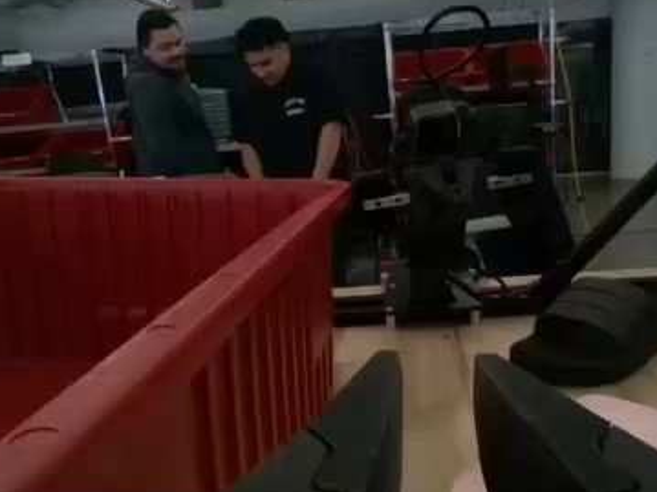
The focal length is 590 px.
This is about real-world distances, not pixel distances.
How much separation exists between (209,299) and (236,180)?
420mm

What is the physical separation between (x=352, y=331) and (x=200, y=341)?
1.877ft

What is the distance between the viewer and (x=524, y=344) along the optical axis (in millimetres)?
606

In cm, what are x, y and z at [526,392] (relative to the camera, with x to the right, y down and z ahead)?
(2.9, 2.1, 8.3)

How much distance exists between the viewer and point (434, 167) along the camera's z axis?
1.913 ft

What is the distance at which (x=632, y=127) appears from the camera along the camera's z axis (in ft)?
16.020

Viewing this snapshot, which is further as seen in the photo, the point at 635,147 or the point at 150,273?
the point at 635,147

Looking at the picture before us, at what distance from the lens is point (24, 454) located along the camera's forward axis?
123 millimetres

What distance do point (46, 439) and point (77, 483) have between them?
1.2 centimetres

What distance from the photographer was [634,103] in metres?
4.857

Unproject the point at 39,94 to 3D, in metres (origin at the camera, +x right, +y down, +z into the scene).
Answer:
(-1.347, -0.708, 2.959)

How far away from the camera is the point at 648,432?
0.398 meters

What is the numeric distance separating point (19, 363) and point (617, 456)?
72.4cm

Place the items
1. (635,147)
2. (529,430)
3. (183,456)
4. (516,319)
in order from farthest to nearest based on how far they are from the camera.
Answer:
(635,147), (516,319), (183,456), (529,430)

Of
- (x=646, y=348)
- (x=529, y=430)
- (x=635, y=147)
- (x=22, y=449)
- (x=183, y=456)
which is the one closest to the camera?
(x=529, y=430)

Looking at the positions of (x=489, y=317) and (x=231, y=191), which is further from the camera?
(x=489, y=317)

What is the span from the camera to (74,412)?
5.53 inches

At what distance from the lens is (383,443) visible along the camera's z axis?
0.070m

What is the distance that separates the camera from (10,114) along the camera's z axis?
2902 mm

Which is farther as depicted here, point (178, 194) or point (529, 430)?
point (178, 194)

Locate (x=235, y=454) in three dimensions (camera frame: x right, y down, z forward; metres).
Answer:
(-0.041, 0.094, 0.265)

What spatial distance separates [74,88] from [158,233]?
462.4 cm
